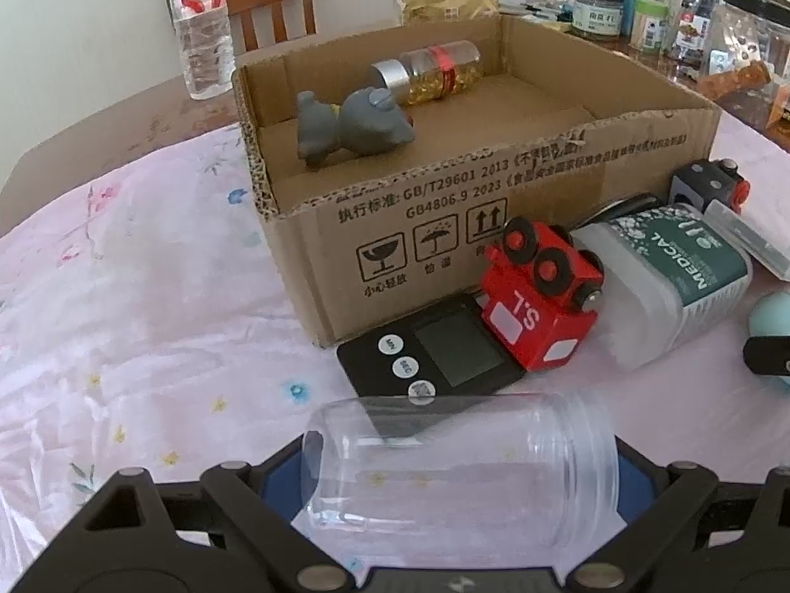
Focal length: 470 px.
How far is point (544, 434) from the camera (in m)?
0.126
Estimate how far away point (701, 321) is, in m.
0.191
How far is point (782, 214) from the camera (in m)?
0.286
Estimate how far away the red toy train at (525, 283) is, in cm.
19.7
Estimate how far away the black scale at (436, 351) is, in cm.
20.0
